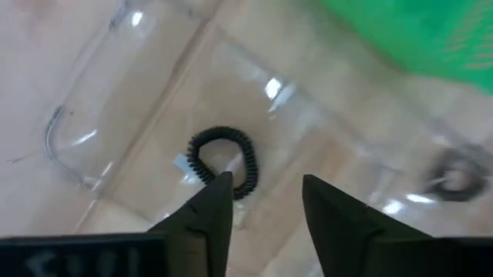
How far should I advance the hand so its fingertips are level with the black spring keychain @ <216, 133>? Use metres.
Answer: 0.072 m
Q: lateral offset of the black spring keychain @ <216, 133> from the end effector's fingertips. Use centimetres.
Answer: 3.3 cm to the left
